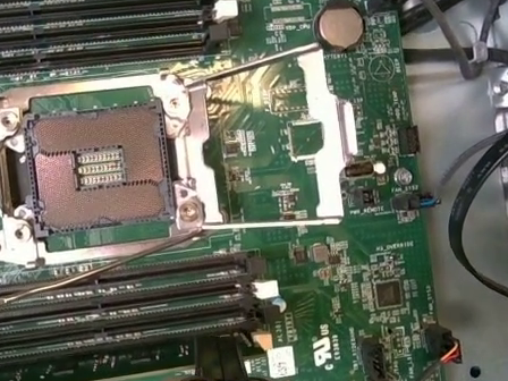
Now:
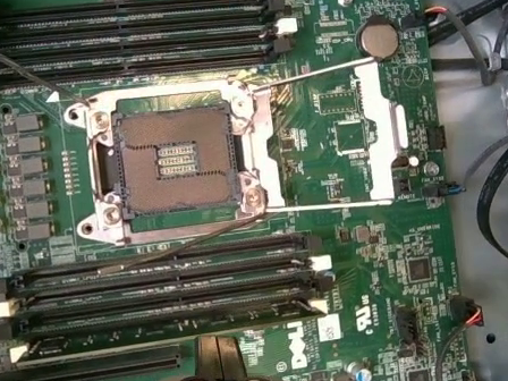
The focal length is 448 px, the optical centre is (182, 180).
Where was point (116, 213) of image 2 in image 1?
[26, 230]
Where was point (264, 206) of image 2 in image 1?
[201, 222]
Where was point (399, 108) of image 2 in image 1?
[347, 107]
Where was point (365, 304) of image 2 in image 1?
[324, 335]
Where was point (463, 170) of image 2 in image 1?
[438, 179]
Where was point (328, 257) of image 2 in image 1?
[274, 283]
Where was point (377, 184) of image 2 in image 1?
[323, 198]
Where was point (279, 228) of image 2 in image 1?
[222, 247]
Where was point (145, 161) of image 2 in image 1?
[62, 169]
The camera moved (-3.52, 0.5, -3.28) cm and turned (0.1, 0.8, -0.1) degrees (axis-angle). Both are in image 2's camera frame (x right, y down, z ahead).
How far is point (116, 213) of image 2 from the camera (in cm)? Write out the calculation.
In image 1: (26, 230)
Lens distortion: small
With the camera's turn undone = (26, 230) rotated by (-0.1, -0.8, 0.1) degrees = (19, 231)
Disparity in x = 19 - 116 = -97 px
Pixels from centre = 19 - 182 = -163 px
Depth = (focal length * move right - pixels from centre * move ahead) / disparity = (448 * (-3.52) - (-163) * (-3.28)) / (-97) = (-1576.96 - 534.64) / (-97) = -2111.6 / (-97) = 21.8 cm
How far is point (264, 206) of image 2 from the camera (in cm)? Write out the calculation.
In image 1: (201, 222)
Lens distortion: small
With the camera's turn undone = (201, 222) rotated by (-0.1, -0.8, 0.1) degrees = (195, 223)
Disparity in x = 195 - 264 = -69 px
Pixels from centre = 195 - 182 = 13 px
Depth = (focal length * move right - pixels from centre * move ahead) / disparity = (448 * (-3.52) - 13 * (-3.28)) / (-69) = (-1576.96 - (-42.64)) / (-69) = -1534.32 / (-69) = 22.2 cm
